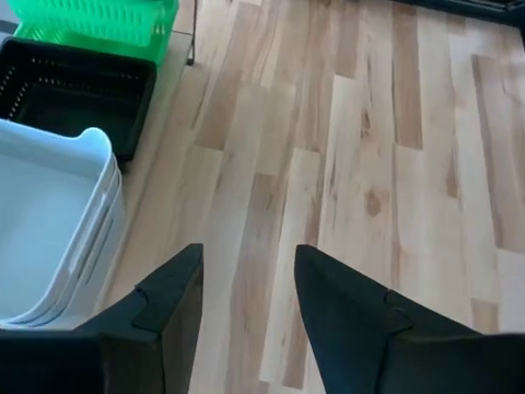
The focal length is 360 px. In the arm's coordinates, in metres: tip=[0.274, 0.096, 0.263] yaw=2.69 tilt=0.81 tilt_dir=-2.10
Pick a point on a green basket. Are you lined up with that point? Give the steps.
Green basket: pixel (95, 22)
Spot straight below the gripper: (213, 340)
Error right in the picture ≈ -0.143 m
Error up in the picture ≈ 0.329 m
Picture right, in the arm's axes = (cos(yaw), sin(yaw)) = (cos(2.69), sin(2.69)) = (-0.900, 0.436)
Picture up, in the arm's axes = (-sin(yaw), cos(yaw)) = (-0.436, -0.900)
Move = error right × picture right + error up × picture up = -0.143 × (-0.900, 0.436) + 0.329 × (-0.436, -0.900) = (-0.015, -0.358) m
New position = tip + move = (0.274, 0.096) + (-0.015, -0.358) = (0.259, -0.262) m
Length of the move = √((-0.015)² + (-0.358)²) = 0.358 m
Lined up (within 0.02 m)? 0.358 ≥ 0.02, so no
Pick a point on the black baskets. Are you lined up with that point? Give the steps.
Black baskets: pixel (68, 93)
Spot straight below the gripper: (213, 340)
Error right in the picture ≈ -0.187 m
Error up in the picture ≈ 0.284 m
Picture right, in the arm's axes = (cos(yaw), sin(yaw)) = (cos(2.69), sin(2.69)) = (-0.900, 0.436)
Picture up, in the arm's axes = (-sin(yaw), cos(yaw)) = (-0.436, -0.900)
Move = error right × picture right + error up × picture up = -0.187 × (-0.900, 0.436) + 0.284 × (-0.436, -0.900) = (0.044, -0.337) m
New position = tip + move = (0.274, 0.096) + (0.044, -0.337) = (0.318, -0.241) m
Length of the move = √(0.044² + (-0.337)²) = 0.340 m
Lined up (within 0.02 m)? 0.340 ≥ 0.02, so no
